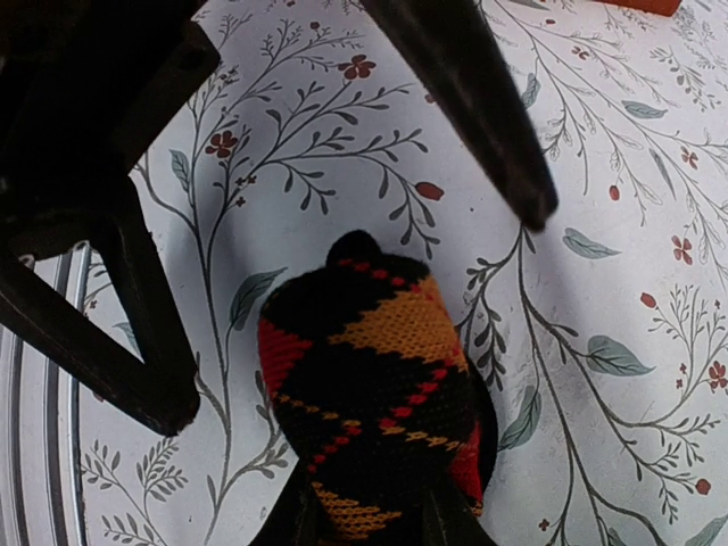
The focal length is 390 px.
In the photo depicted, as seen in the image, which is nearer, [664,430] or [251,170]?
[664,430]

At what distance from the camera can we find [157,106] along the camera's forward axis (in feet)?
0.296

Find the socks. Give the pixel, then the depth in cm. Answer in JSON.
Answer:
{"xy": [370, 393], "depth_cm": 7.1}

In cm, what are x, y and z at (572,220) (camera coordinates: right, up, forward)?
(8.4, 2.0, 14.1)

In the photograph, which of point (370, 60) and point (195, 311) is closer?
point (195, 311)

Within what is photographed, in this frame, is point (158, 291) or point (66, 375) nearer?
point (158, 291)

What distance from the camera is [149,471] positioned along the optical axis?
0.375ft

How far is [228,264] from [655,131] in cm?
22.0

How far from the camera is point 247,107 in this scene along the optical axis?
0.172 metres

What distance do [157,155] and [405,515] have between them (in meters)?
0.182

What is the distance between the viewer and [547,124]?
0.160m

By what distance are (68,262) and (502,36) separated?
0.847 ft

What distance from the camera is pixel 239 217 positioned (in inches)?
5.88

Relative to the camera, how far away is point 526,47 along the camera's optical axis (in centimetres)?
18.2

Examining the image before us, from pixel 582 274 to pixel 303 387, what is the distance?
0.372 ft

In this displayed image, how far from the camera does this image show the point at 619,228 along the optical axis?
5.47 inches

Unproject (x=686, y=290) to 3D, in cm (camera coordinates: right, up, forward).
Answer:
(13.8, -0.9, 12.7)

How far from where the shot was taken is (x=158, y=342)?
83 millimetres
